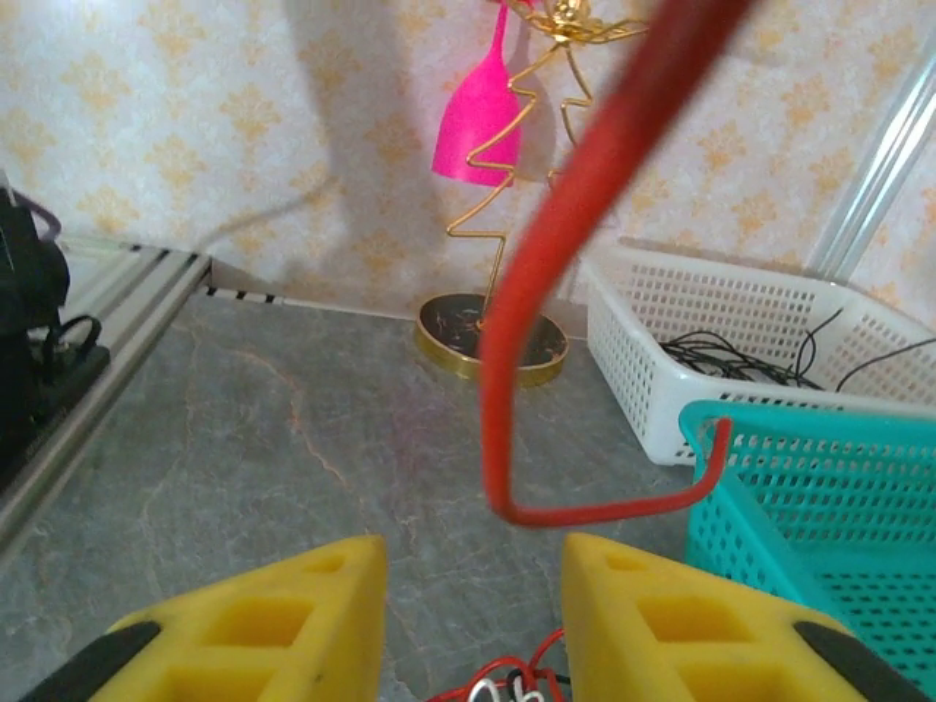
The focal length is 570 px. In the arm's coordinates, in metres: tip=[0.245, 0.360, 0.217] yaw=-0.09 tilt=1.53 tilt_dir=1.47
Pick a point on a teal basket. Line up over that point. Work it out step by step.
Teal basket: pixel (819, 483)
Going straight down, the gripper lands: below the picture
Gap right in the picture ≈ 0.268 m
Gap up in the picture ≈ 0.228 m
Picture right, in the arm's axes = (cos(yaw), sin(yaw)) = (cos(-0.09), sin(-0.09)) = (0.996, -0.090)
Picture up, in the arm's axes = (-sin(yaw), cos(yaw)) = (0.090, 0.996)
Move = gap right × picture right + gap up × picture up = 0.268 × (0.996, -0.090) + 0.228 × (0.090, 0.996) = (0.287, 0.203) m
Goal = tip + move = (0.245, 0.360) + (0.287, 0.203) = (0.532, 0.563) m
Distance to move = √(0.287² + 0.203²) = 0.352 m
Already lined up (within 0.02 m)? 0.352 ≥ 0.02, so no
